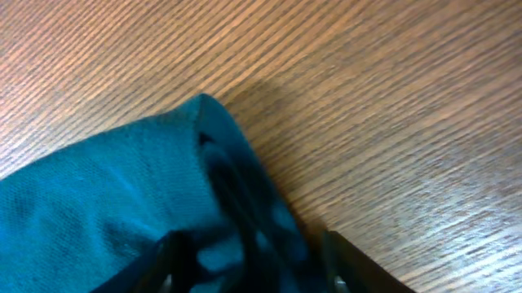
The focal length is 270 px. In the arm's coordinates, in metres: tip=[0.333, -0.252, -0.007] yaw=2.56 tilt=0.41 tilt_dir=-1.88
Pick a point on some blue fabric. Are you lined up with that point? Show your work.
Blue fabric: at (122, 188)
Spot straight below the gripper: (258, 242)
Error right in the image ≈ -0.048 m
Error up in the image ≈ 0.020 m
Image right, in the arm's axes = (cos(yaw), sin(yaw)) = (cos(2.56), sin(2.56)) = (-0.836, 0.549)
Image up, in the arm's axes = (-sin(yaw), cos(yaw)) = (-0.549, -0.836)
Move = error right × image right + error up × image up = -0.048 × (-0.836, 0.549) + 0.020 × (-0.549, -0.836) = (0.029, -0.043) m
New position = tip + move = (0.333, -0.252) + (0.029, -0.043) = (0.362, -0.295) m
Length of the move = √(0.029² + (-0.043)²) = 0.052 m
Lined up (within 0.02 m)? 0.052 ≥ 0.02, so no
